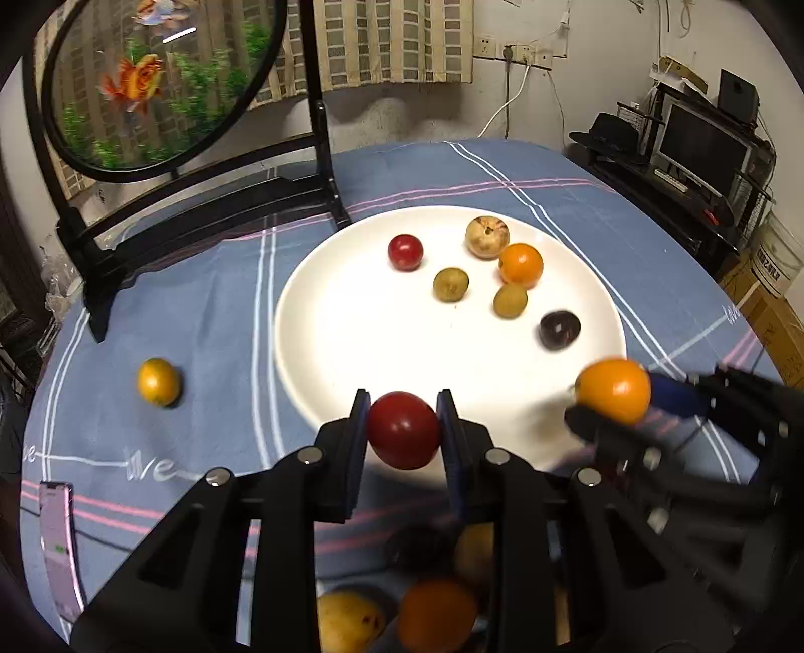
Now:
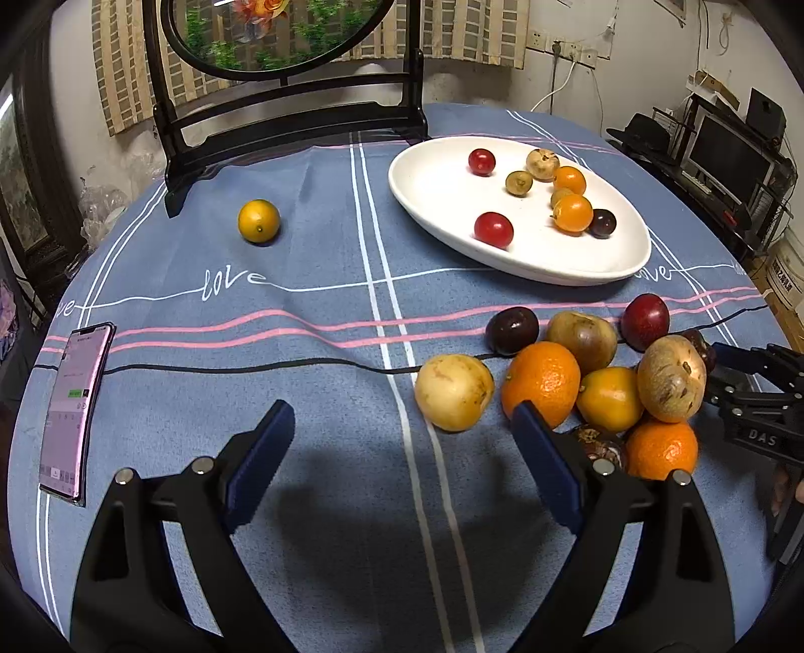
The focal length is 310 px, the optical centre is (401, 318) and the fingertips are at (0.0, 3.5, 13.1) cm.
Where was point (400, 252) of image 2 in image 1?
[295, 432]
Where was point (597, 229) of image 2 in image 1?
[555, 343]
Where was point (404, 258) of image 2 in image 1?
[299, 441]
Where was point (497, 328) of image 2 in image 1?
[388, 559]
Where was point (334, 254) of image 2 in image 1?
[231, 431]
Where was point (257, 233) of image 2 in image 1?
[157, 402]
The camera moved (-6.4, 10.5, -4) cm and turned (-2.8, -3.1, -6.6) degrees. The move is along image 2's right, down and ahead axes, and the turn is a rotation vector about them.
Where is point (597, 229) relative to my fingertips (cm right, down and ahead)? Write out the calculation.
In image 1: (555, 343)
Lens distortion: too large to triangulate
Depth by eye: about 23.8 cm
Right of the camera: about 18.3 cm
Down from the camera: about -8.3 cm
From the fingertips = (right, down, depth) - fingertips = (18.3, -8.3, 23.8) - (0.0, 3.5, 13.1) = (18.3, -11.8, 10.7) cm
Between the fingers? no
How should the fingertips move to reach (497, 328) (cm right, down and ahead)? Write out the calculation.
In image 1: (388, 559)
Lens distortion: too large to triangulate
Depth by eye: about 16.5 cm
Right of the camera: about 5.3 cm
Down from the camera: about 0.5 cm
From the fingertips = (right, down, depth) - fingertips = (5.3, 0.5, 16.5) - (0.0, 3.5, 13.1) = (5.3, -3.0, 3.4) cm
Between the fingers? no
